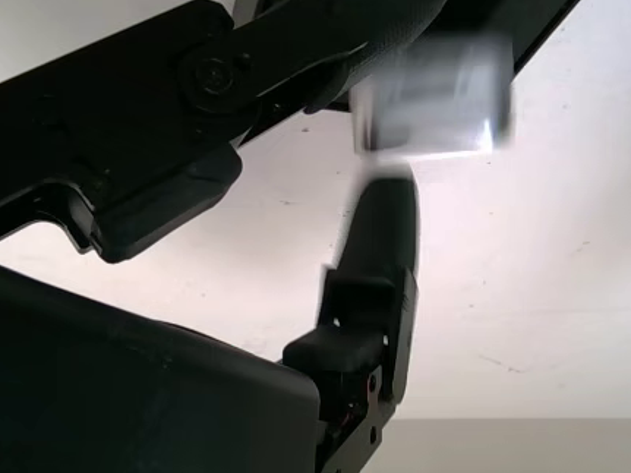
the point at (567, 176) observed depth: 305 mm.
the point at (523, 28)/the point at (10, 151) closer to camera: The point at (10, 151).
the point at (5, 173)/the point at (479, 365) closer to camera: The point at (5, 173).
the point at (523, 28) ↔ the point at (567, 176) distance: 155 mm.
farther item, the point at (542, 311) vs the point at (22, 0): The point at (542, 311).
